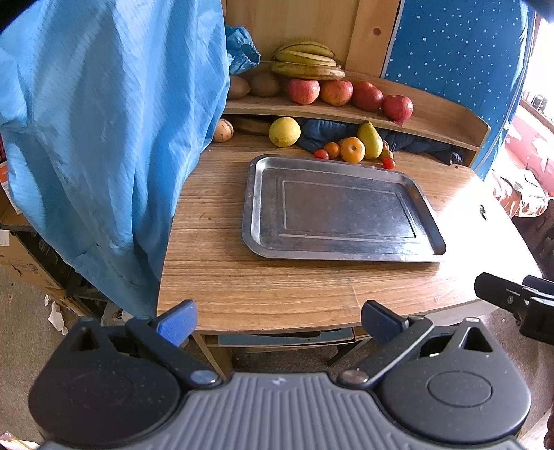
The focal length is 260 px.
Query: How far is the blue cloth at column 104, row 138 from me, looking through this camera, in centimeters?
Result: The blue cloth at column 104, row 138 sits about 18.7 centimeters away.
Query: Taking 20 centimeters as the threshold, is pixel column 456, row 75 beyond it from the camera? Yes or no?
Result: yes
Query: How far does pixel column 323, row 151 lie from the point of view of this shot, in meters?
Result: It's roughly 0.424 meters from the lens.
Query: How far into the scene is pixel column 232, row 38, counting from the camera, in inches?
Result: It's about 12.6 inches away.
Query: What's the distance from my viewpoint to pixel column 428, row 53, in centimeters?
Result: Somewhere near 38.1 centimeters.
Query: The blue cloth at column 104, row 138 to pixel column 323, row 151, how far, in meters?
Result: About 0.344 meters apart.
